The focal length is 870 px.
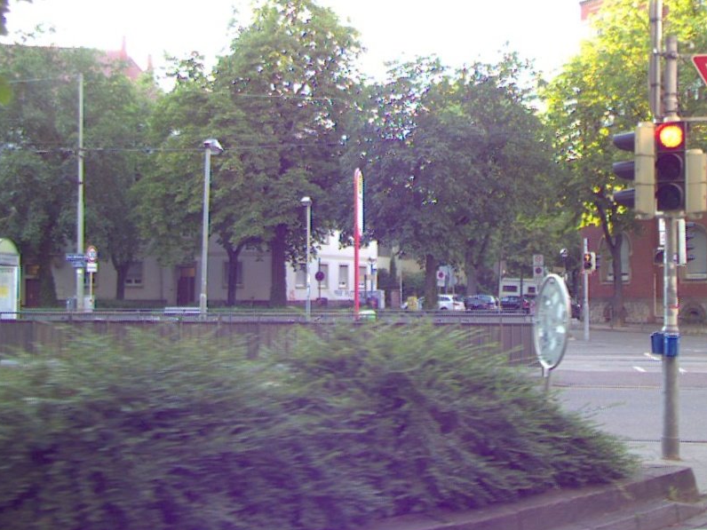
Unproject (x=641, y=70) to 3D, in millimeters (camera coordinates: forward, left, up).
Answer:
(8348, -2771, 1793)

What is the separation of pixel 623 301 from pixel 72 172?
2760 cm

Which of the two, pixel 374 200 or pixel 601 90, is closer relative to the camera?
pixel 374 200

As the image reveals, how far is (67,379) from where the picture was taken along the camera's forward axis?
15.0ft

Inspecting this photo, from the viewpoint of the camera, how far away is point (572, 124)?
40006 millimetres

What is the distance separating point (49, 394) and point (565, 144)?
39.4m

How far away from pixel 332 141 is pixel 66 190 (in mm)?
12993

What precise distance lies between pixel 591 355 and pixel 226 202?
20.5 meters

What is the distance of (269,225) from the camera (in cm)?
4106

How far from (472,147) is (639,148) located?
973 inches

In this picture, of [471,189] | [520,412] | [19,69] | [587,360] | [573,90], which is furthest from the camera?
[19,69]

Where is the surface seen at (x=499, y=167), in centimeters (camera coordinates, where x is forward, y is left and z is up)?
(3285, -552, 353)

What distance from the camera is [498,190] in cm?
3344

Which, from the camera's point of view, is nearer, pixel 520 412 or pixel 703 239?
pixel 520 412

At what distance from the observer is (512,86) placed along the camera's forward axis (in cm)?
3197

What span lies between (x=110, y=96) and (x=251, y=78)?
972 cm

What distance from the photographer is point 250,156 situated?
37.0 metres

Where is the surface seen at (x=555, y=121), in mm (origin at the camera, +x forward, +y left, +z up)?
(37609, -8737, 5964)

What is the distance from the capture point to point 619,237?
4542cm

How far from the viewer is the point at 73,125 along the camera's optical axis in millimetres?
40501

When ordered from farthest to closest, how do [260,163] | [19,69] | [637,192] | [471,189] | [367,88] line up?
[260,163], [19,69], [471,189], [367,88], [637,192]

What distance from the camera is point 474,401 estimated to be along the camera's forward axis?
5799 mm

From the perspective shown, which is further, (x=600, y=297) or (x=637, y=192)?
(x=600, y=297)
